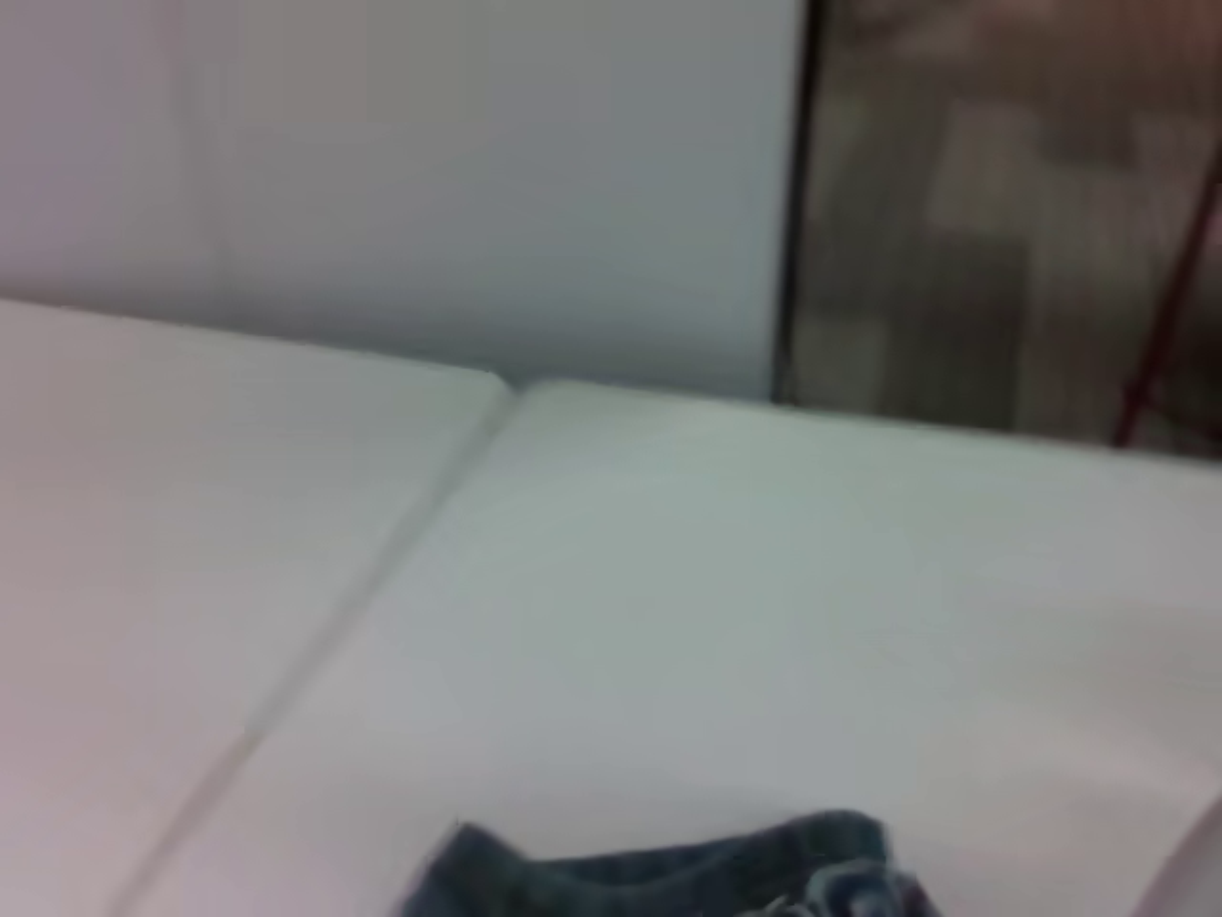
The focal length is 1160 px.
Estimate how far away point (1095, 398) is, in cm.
178.0
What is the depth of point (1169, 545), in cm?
57.5
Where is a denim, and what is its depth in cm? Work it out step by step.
Pixel: (821, 864)
Edges: (430, 864), (888, 864)
Size in the image = 888 - 430 = 458 px
Actual size ≈ 16.4 cm
Depth = focal length * actual size / size in the image = 1160 * 16.4 / 458 = 41.5 cm
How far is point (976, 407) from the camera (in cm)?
177.9
